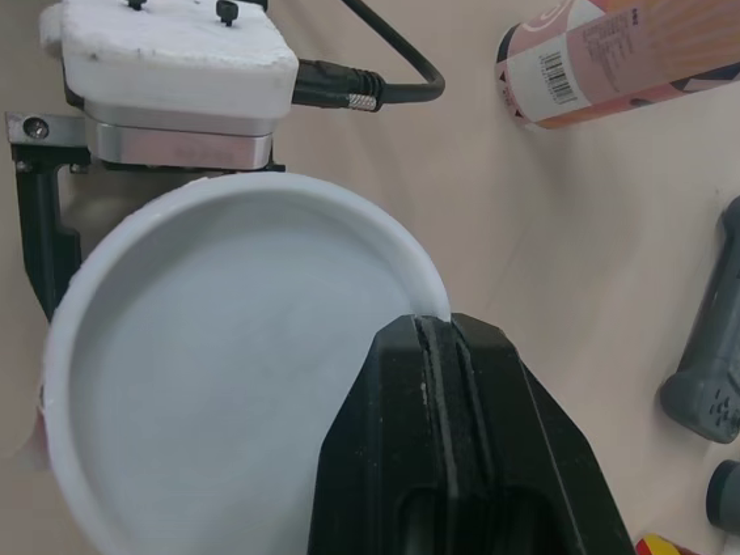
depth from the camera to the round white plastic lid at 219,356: 9.2 centimeters
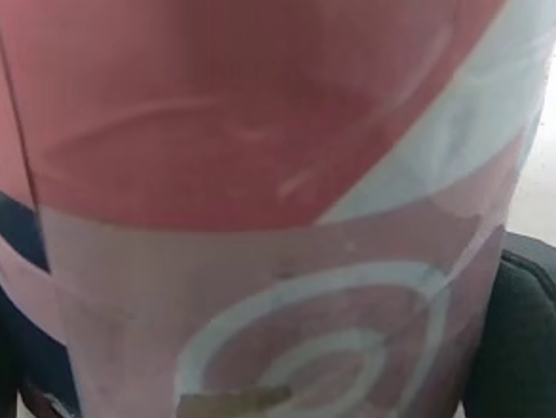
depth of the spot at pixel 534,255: 8.0 centimeters
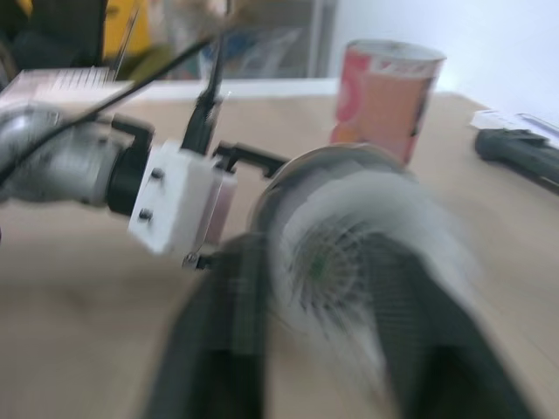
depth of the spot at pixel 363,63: 23.3 centimeters
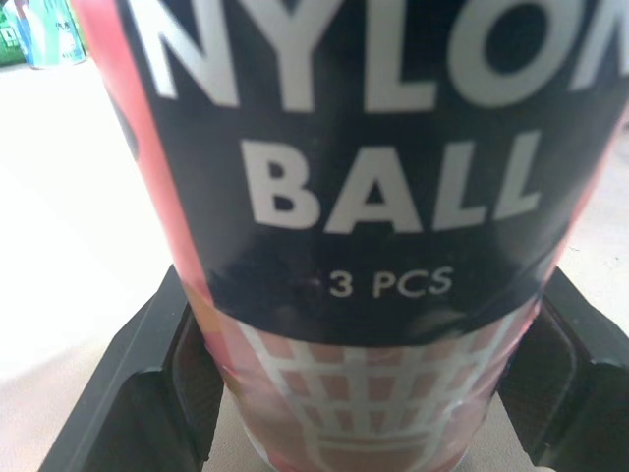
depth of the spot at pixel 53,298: 12.2 centimeters
